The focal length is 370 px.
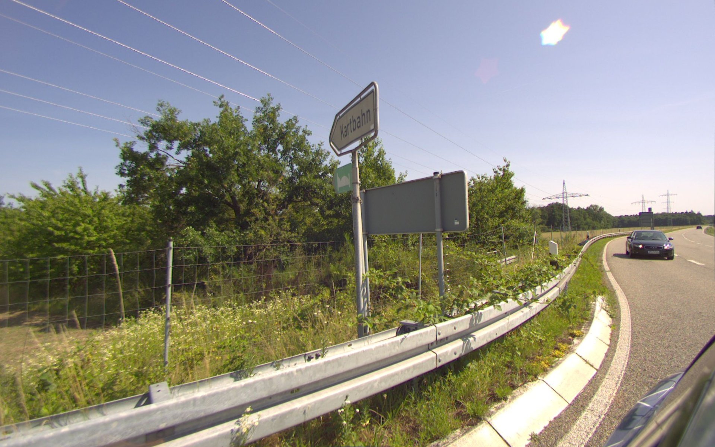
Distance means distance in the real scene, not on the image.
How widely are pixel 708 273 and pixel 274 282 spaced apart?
13.8 metres

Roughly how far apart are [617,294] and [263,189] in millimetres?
10812

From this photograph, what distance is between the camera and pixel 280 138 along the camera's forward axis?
15.7m

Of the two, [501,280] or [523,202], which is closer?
[501,280]

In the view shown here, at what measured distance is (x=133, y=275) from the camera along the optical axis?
12.4m

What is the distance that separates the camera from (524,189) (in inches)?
949

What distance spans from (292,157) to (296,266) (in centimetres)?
527

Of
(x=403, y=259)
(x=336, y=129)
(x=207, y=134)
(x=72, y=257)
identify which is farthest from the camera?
(x=72, y=257)

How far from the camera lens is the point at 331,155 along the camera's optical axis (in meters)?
15.3

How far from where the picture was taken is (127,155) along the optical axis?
41.9 ft

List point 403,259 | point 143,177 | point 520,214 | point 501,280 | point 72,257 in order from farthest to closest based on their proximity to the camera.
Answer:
point 520,214, point 72,257, point 143,177, point 501,280, point 403,259

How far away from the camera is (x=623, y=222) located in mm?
57018

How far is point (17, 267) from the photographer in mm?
15573

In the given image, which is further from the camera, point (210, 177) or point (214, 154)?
point (214, 154)

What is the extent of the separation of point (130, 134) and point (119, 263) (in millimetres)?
4798

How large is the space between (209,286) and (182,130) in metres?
5.79

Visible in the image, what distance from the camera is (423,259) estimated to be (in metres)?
10.2

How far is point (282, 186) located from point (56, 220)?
32.4 ft

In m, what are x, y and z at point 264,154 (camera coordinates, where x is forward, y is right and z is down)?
(13.30, -3.19, -2.26)

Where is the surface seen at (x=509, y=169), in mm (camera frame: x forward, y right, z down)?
(20925, 8868, -2719)

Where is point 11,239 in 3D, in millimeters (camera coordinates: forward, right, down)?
(16562, -15286, 858)

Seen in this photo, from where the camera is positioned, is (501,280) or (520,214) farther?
(520,214)

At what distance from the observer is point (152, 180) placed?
12.9 metres
